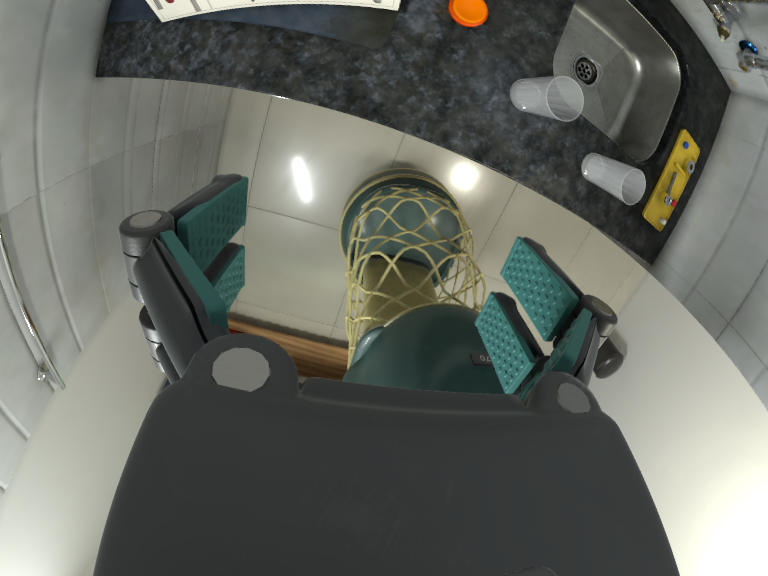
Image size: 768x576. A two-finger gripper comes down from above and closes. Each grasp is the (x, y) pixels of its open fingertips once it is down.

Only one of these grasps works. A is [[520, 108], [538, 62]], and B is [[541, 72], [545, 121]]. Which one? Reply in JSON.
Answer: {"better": "B", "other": "slips"}

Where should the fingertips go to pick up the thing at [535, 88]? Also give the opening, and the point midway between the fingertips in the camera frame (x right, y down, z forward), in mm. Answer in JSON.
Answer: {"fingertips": [[537, 69], [541, 124]], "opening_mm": 86, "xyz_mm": [228, -279, 354]}

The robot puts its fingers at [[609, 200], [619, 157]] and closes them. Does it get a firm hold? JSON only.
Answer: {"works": true}

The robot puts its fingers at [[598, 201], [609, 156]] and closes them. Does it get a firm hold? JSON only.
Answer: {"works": false, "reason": "slips"}

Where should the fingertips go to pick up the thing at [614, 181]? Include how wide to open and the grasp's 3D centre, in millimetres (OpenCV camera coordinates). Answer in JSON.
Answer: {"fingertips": [[607, 200], [619, 157]], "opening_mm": 84, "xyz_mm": [411, -195, 423]}

